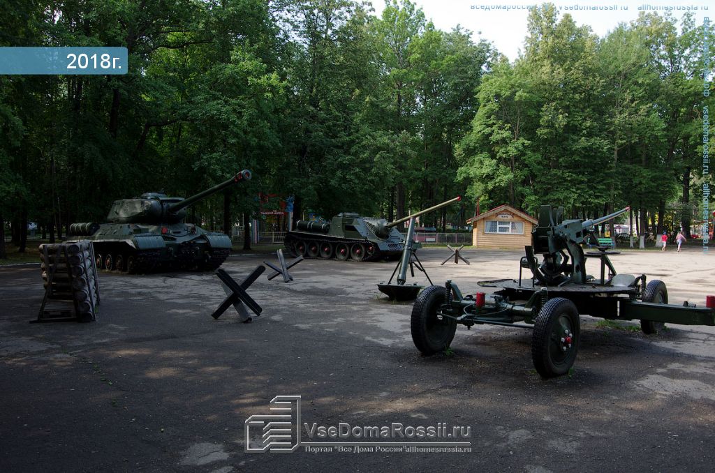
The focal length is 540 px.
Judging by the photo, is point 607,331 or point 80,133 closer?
point 607,331

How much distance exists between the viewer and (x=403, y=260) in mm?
10578

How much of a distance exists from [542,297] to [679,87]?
4182cm

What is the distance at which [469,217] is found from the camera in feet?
235

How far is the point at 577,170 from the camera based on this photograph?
38625 mm

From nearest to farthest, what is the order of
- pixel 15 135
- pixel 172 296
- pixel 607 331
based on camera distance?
pixel 607 331 → pixel 172 296 → pixel 15 135

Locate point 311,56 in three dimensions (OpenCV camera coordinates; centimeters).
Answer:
(-260, -1006, 3033)

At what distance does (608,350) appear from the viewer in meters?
7.09

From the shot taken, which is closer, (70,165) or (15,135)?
(15,135)

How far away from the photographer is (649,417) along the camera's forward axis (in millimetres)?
4586

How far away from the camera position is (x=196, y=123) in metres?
24.1

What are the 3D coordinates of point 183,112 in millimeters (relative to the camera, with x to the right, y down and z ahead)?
(-7616, -5418, 23688)

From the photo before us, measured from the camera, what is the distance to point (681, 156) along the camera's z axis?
142 ft

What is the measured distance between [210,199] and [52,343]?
2924 centimetres

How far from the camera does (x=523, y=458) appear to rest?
377 centimetres

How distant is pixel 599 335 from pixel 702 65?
4199 cm

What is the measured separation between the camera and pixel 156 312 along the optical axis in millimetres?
9867

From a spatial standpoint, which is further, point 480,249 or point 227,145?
point 480,249

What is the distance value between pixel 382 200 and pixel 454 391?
30.0 m

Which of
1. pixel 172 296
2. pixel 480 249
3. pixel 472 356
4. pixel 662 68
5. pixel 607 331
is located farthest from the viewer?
pixel 662 68

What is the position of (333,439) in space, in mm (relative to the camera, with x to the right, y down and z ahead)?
(-186, 1569, 4176)

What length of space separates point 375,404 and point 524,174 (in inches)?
1421

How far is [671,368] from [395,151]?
25.9 metres
